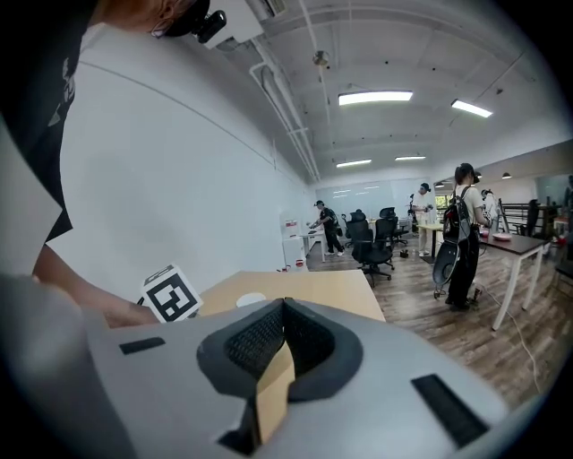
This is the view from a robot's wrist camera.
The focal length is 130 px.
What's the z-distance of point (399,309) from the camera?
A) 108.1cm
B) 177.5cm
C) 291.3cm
A)
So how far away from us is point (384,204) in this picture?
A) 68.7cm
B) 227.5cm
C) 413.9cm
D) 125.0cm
C)
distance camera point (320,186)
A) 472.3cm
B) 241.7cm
A)
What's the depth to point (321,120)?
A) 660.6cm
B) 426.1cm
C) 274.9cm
C)
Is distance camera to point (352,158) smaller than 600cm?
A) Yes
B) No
A)
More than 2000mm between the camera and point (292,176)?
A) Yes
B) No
A)
